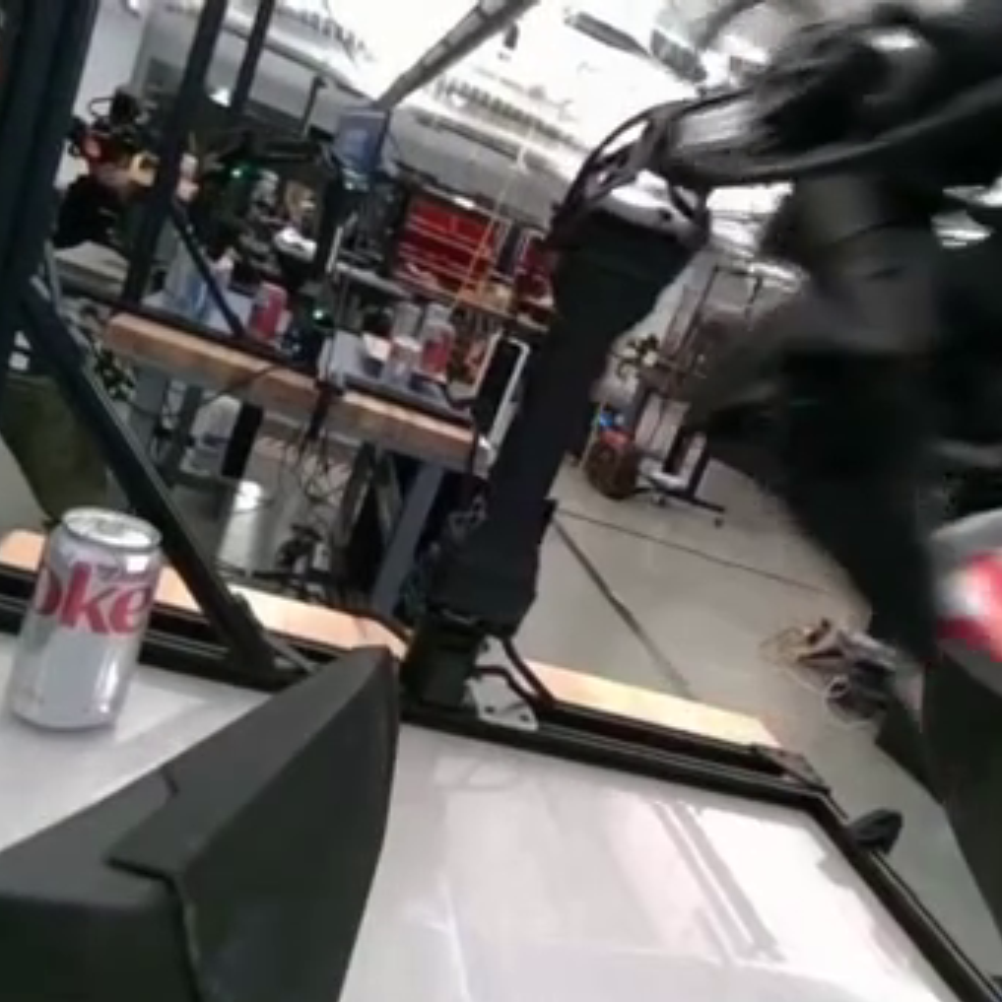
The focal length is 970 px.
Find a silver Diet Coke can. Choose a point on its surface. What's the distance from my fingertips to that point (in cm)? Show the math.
Where the fingertips would meet: at (657, 696), depth ≈ 10.9 cm
Silver Diet Coke can: at (101, 563), depth ≈ 53.3 cm
Ahead = object depth − fingertip depth = 53.3 − 10.9 = 42.4 cm
Right of the fingertips ≈ -26.6 cm
Down from the fingertips ≈ -0.1 cm
Total distance = √(ahead² + right² + down²) = √(42.4² + (-26.6)² + (-0.1)²) = 50.1 cm
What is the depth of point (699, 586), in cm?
452.2
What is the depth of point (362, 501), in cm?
225.9
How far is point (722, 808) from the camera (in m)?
0.79
